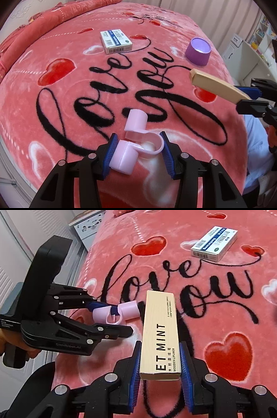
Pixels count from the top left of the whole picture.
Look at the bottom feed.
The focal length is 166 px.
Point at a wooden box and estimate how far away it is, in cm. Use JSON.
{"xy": [160, 333], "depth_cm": 12.1}
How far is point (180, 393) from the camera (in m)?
0.151
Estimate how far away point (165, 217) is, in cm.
49.1
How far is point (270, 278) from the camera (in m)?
0.215
